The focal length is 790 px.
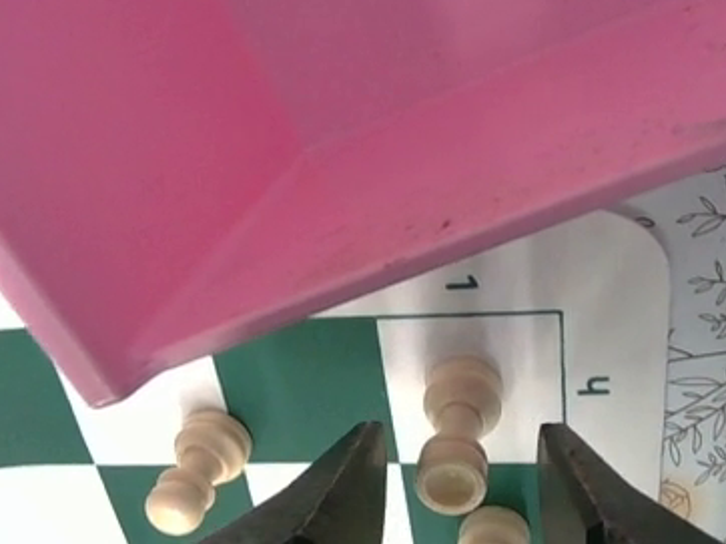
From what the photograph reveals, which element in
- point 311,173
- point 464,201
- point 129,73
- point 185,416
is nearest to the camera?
point 464,201

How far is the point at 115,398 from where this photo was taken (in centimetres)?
8.3

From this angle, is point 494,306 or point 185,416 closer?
point 494,306

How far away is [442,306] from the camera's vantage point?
15.6 cm

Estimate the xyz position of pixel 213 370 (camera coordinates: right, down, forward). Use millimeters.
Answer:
(-32, 22, 174)

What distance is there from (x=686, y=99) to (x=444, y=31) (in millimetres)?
64

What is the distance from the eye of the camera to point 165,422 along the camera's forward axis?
0.601ft

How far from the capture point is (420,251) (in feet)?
0.24

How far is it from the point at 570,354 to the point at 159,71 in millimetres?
92

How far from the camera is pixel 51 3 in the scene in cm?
9.6

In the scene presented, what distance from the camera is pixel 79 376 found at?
8.3 centimetres

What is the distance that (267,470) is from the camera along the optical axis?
0.18 m

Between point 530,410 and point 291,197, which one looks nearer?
point 291,197

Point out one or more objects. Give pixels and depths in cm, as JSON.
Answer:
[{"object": "board", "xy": [618, 276], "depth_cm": 14.6}, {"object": "pink tray", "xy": [418, 15], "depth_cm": 13.1}]

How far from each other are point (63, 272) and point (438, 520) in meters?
0.12

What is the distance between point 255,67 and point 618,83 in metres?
0.07

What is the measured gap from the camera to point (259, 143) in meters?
0.13

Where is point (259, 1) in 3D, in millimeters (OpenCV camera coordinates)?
(-16, -44, 136)
